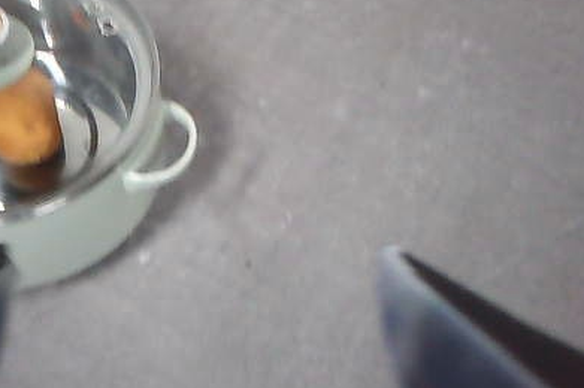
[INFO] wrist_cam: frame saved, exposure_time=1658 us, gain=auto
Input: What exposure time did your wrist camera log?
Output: 1658 us
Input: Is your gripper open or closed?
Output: Open
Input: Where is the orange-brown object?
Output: It is inside the pale green pot.
Input: fingertips to the spot at <17, 117>, forward component along the approach axis only? Answer in millimeters. Answer in JSON.
Output: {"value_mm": 361}
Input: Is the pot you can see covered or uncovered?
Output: Covered, with a clear lid
Input: Which direction and how far sideways to align the fingertips with the spot at <17, 117>? Answer in millimeters. Answer in JSON. Use signs: + is right.
Output: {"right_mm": -134}
